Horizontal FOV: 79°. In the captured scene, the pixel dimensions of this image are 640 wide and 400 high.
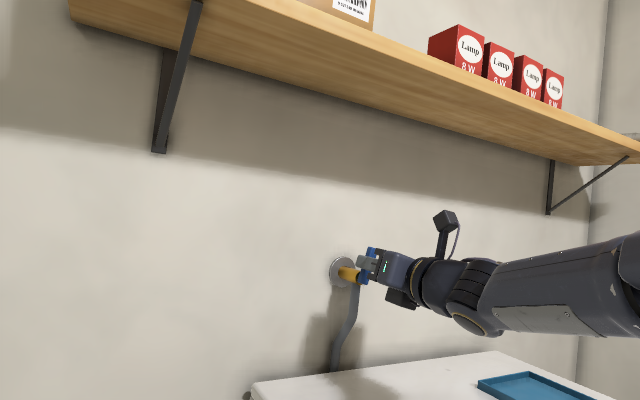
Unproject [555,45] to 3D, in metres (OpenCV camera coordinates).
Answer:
(0.622, -0.408, 1.020)

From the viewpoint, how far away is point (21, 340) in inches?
18.54

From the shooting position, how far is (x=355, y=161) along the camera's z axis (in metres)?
0.710

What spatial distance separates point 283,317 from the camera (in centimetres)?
64.6

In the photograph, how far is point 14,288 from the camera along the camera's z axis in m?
0.466

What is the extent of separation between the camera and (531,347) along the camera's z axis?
3.294 ft

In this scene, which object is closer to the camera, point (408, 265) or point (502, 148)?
point (408, 265)

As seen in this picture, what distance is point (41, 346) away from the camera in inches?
18.94

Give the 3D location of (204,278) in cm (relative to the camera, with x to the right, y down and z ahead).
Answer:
(-17.3, 11.8, 57.9)

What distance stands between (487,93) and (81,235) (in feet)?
1.980

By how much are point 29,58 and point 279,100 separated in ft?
1.080

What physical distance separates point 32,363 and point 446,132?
2.611ft

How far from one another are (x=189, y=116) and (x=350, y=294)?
0.384 metres

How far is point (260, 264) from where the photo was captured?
0.623 m

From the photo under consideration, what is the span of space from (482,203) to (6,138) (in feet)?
2.845

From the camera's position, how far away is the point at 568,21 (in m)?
1.047

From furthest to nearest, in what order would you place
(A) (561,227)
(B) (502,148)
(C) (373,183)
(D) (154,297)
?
(A) (561,227) > (B) (502,148) > (C) (373,183) > (D) (154,297)

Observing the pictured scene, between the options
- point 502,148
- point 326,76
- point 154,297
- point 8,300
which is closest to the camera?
point 8,300

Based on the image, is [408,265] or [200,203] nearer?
[408,265]

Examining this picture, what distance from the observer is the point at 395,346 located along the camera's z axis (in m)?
0.771

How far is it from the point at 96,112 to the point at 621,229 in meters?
1.264

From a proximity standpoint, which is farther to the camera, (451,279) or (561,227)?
(561,227)

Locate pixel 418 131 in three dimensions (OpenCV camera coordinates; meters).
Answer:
(0.200, -0.139, 0.786)
